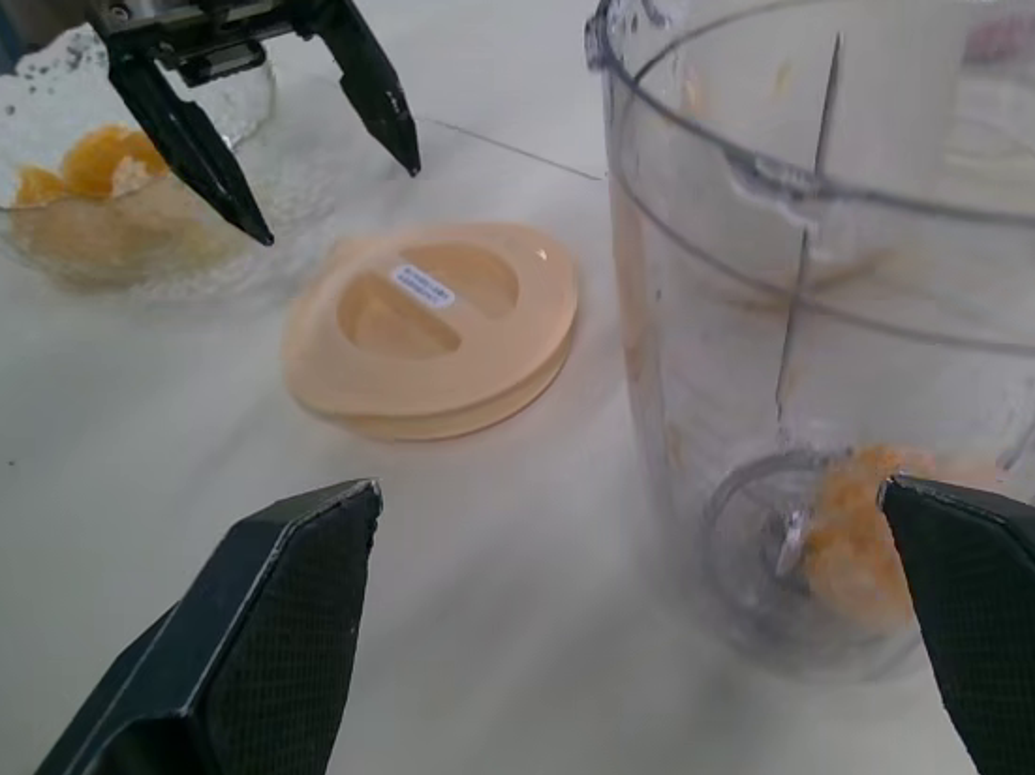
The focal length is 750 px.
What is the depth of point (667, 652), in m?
0.236
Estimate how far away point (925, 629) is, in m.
0.091
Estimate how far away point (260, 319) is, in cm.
35.6
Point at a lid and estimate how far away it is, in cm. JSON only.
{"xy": [431, 333], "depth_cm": 32.7}
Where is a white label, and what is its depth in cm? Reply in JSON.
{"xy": [417, 282], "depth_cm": 33.4}
